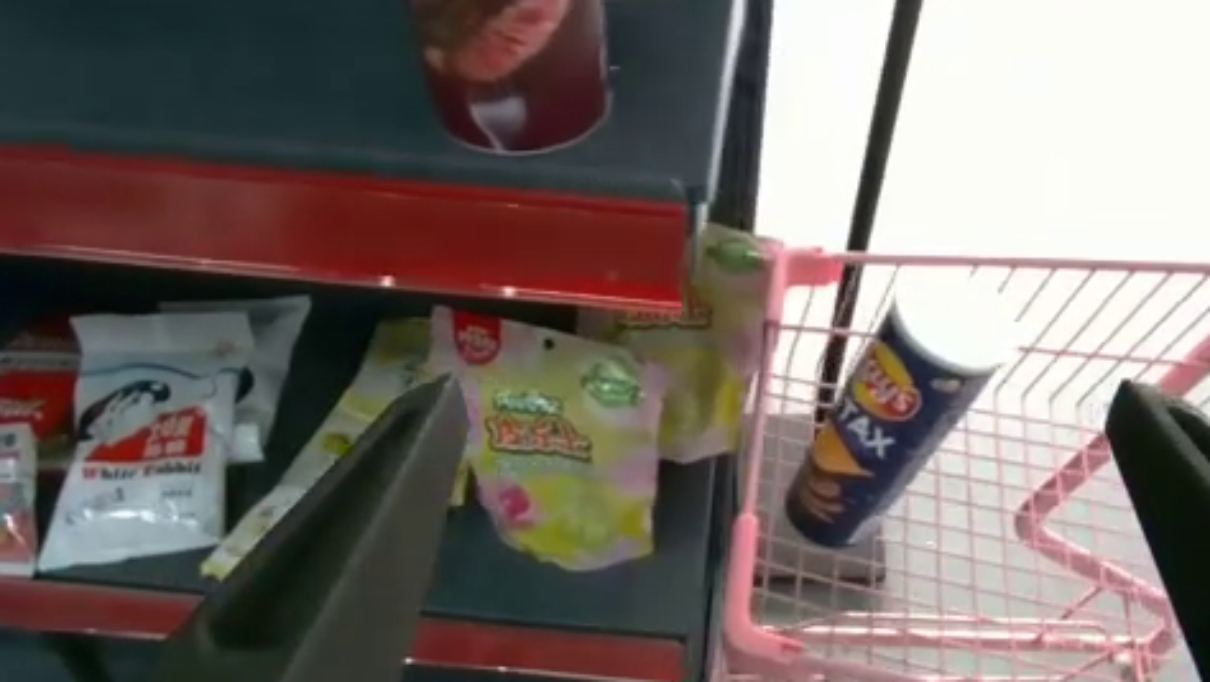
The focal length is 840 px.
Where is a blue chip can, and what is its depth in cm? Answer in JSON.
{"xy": [940, 346], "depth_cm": 41.9}
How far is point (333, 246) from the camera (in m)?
0.306
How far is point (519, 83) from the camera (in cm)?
27.7
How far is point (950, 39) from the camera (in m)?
2.234
